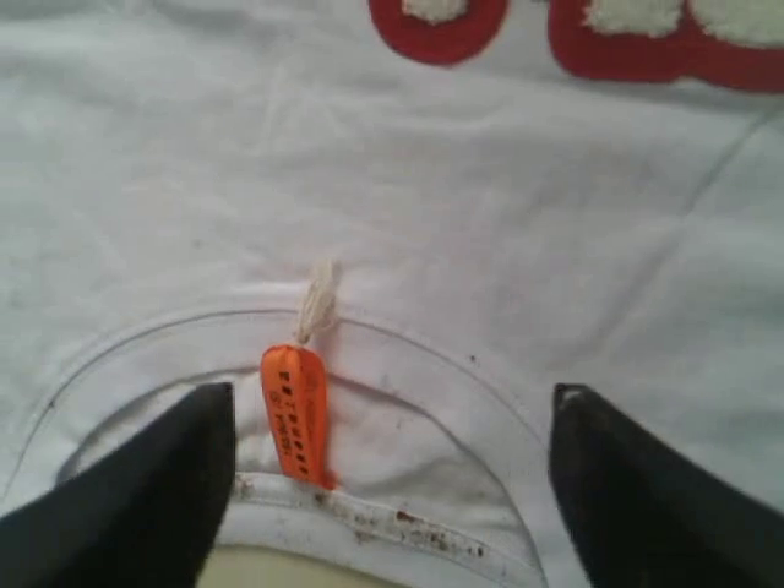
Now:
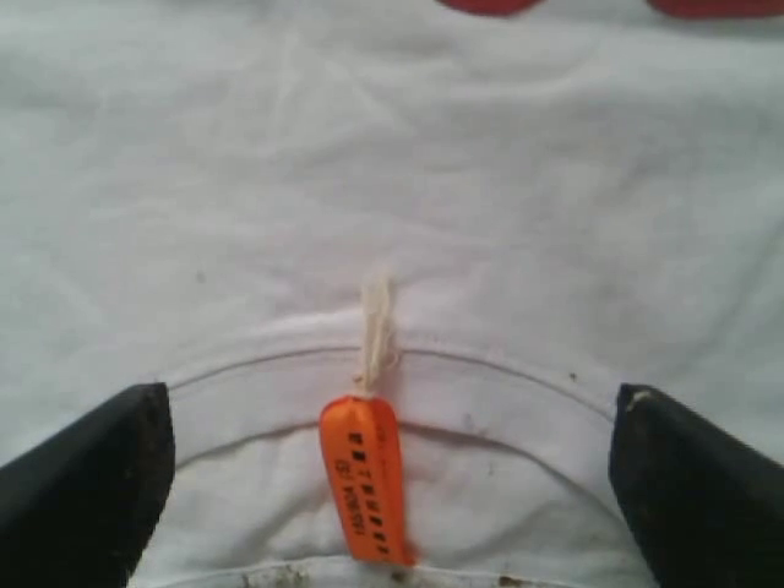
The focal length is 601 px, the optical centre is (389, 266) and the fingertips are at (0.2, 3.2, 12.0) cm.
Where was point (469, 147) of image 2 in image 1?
[407, 167]
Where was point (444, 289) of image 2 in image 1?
[377, 276]
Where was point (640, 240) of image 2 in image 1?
[535, 257]
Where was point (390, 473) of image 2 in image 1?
[316, 412]
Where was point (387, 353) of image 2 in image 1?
[323, 318]
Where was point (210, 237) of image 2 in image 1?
[205, 213]
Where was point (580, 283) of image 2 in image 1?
[484, 285]
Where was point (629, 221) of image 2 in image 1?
[527, 240]
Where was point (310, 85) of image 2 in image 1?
[291, 105]
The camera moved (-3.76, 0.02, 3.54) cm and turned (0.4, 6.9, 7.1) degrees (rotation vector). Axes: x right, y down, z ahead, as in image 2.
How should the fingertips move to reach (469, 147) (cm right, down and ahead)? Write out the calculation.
In image 1: (407, 167)
Lens distortion: small
Corrected for the turn = (407, 167) rotated by (-0.4, -6.9, -7.1) degrees = (322, 174)
Shift in x = 322 - 469 = -147 px
Pixels from centre = 322 - 389 = -67 px
Depth = (focal length × move right - pixels from centre × move ahead) / shift = (601 × (-3.76) - (-67) × 3.54) / (-147) = (-2259.76 - (-237.18)) / (-147) = -2022.58 / (-147) = 13.8 cm
Right of the camera = (x - centre x) × depth / focal length = (469 - 389) × 13.8 / 601 = 1.8 cm
Down from the camera = (y - centre y) × depth / focal length = (147 - 266) × 13.8 / 601 = -2.7 cm
Offset = (right, down, depth) - fingertips = (1.8, -2.7, 13.8) - (0.2, 3.2, 12.0) = (1.6, -5.9, 1.8) cm
Between the fingers? no
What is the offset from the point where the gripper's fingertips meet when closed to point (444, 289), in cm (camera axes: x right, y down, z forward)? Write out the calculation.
In image 1: (377, 276)
Lens distortion: small
Corrected for the turn = (377, 276) rotated by (-0.4, -6.9, -7.1) degrees = (306, 286)
Shift in x = 306 - 444 = -138 px
Pixels from centre = 306 - 389 = -83 px
Depth = (focal length × move right - pixels from centre × move ahead) / shift = (601 × (-3.76) - (-83) × 3.54) / (-138) = (-2259.76 - (-293.82)) / (-138) = -1965.94 / (-138) = 14.2 cm
Right of the camera = (x - centre x) × depth / focal length = (444 - 389) × 14.2 / 601 = 1.3 cm
Down from the camera = (y - centre y) × depth / focal length = (289 - 266) × 14.2 / 601 = 0.5 cm
Offset = (right, down, depth) - fingertips = (1.3, 0.5, 14.2) - (0.2, 3.2, 12.0) = (1.1, -2.7, 2.2) cm
Between the fingers? no
